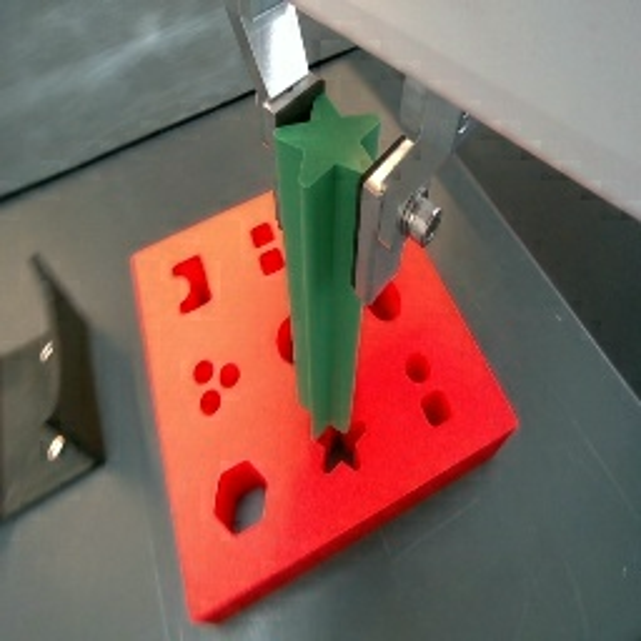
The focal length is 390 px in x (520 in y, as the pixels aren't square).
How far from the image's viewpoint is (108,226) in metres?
0.419

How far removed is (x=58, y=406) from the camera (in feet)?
0.891

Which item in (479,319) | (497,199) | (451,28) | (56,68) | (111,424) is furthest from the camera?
(56,68)

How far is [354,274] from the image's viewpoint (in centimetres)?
13.0

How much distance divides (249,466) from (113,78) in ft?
1.291

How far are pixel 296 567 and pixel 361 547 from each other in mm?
56

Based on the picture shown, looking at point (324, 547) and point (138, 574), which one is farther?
point (138, 574)

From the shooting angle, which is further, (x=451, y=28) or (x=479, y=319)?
(x=479, y=319)

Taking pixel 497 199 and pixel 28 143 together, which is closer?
pixel 497 199

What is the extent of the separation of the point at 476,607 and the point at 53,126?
55.0cm

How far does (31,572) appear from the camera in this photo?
28.6 centimetres

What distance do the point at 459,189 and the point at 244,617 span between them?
36.0cm

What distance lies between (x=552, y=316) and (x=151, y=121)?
0.464 m

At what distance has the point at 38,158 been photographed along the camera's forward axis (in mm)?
450

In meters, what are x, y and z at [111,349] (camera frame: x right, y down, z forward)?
(-0.186, 0.020, 0.358)

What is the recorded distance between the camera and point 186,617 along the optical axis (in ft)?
0.881

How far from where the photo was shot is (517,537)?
278 mm

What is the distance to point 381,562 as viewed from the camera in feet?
0.905

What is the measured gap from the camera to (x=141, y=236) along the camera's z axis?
1.347 feet

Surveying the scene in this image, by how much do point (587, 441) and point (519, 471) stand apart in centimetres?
5.9

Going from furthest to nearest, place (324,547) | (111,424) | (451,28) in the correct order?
1. (111,424)
2. (324,547)
3. (451,28)

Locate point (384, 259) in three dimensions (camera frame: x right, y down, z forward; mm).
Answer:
(22, -15, 124)

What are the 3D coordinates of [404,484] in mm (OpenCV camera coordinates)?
(58, 79, 250)
